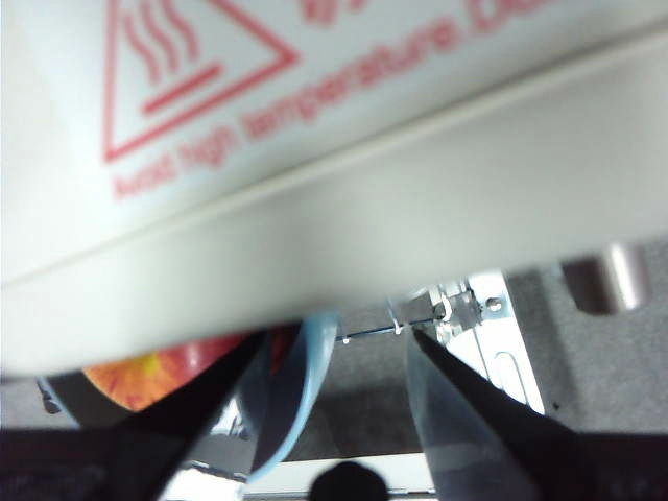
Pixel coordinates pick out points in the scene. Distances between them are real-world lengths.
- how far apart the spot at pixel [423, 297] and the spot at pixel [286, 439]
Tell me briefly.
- About 136 millimetres, straight-line.
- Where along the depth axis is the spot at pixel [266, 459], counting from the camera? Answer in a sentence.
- That's 132 millimetres.
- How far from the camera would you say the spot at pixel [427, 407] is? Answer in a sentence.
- The camera is 112 millimetres from the spot at pixel [427, 407].
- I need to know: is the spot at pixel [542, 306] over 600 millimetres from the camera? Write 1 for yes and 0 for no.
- 0
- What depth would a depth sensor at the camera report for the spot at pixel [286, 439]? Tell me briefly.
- Approximately 130 millimetres.
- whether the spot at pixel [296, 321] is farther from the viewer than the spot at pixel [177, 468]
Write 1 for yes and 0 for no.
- 1
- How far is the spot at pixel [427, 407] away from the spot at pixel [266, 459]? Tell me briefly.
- Just about 51 millimetres.
